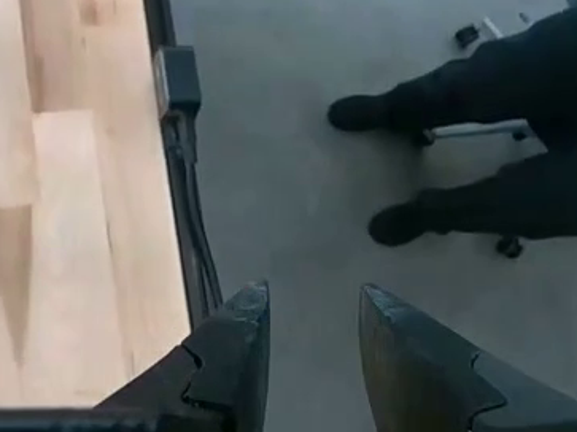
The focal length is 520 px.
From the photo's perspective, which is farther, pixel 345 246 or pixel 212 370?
pixel 345 246

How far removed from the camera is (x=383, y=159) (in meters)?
1.485

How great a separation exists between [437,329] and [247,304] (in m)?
0.033

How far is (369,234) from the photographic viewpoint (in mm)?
1424

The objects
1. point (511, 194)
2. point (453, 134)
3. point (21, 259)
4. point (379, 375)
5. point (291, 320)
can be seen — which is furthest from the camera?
point (453, 134)

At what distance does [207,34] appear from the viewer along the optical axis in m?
1.397

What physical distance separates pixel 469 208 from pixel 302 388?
23.50 inches

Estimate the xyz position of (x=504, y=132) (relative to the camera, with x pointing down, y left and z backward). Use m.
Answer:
(-0.261, -0.675, -1.630)

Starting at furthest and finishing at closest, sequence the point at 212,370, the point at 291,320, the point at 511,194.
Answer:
the point at 291,320, the point at 511,194, the point at 212,370

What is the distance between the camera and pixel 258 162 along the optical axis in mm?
1371

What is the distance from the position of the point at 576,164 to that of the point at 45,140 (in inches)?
32.08

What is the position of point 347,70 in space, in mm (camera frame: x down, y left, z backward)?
(-423, -170, -1509)

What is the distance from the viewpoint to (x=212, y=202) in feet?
4.304

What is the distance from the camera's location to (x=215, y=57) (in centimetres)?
139.1

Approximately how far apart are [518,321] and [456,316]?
209 mm

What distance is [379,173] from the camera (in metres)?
1.471

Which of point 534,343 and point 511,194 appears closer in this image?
point 511,194

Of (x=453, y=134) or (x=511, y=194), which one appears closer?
(x=511, y=194)

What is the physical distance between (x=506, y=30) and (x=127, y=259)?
1.701m

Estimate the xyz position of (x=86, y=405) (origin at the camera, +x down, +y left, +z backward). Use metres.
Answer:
(0.138, 0.147, -0.367)

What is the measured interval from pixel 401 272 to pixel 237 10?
0.860 metres

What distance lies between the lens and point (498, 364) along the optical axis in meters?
0.072

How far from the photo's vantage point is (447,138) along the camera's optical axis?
1553 mm
